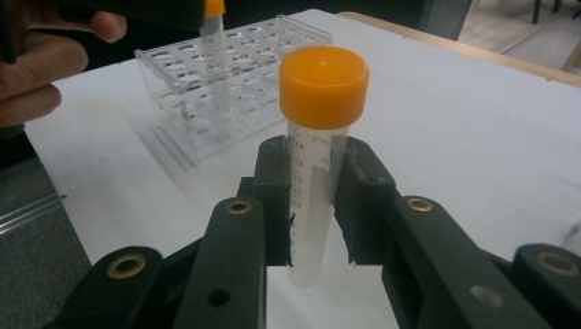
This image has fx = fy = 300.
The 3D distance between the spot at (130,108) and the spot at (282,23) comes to 7 inches.
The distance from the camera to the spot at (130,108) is 12 inches.
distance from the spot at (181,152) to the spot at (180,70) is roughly 3 inches
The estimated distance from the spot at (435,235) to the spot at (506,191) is 9 inches.
